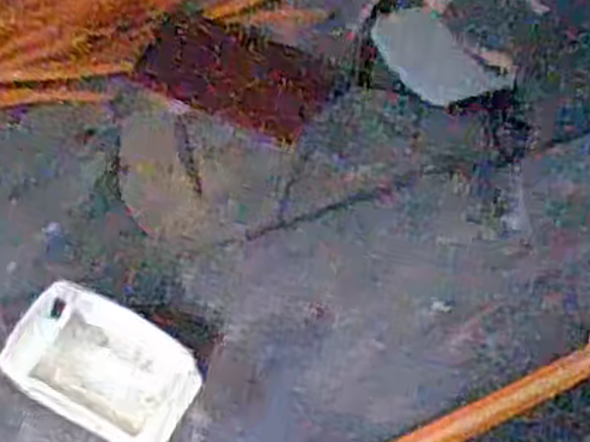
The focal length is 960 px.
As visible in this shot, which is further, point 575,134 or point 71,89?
point 71,89

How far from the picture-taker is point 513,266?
588mm

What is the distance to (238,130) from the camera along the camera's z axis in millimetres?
703

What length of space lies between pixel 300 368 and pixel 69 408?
0.137m

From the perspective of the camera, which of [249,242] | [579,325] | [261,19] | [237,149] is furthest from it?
[261,19]

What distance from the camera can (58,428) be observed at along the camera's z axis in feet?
1.879

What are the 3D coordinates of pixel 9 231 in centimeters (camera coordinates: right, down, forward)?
(-19.3, 0.7, 64.9)

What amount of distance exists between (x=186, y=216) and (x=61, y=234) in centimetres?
8.4

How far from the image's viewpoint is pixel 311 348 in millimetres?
576

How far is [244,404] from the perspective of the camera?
565 millimetres

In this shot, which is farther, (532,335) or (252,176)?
(252,176)

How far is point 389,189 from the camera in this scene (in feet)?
2.133

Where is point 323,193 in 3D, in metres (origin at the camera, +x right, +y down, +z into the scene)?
(0.019, -0.018, 0.653)

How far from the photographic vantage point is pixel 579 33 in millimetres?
706

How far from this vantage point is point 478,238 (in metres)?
0.607

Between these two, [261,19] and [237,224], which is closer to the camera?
[237,224]

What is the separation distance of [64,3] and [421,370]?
0.408 meters

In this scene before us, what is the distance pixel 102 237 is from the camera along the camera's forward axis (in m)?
0.640

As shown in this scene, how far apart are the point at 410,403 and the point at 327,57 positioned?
29.8 centimetres

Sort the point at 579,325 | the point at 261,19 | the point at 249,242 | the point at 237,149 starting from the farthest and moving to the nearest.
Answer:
the point at 261,19 > the point at 237,149 > the point at 249,242 > the point at 579,325

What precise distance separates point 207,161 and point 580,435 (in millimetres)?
316

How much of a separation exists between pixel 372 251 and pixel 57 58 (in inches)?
11.77

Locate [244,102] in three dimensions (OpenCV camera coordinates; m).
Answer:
(-0.038, -0.088, 0.723)
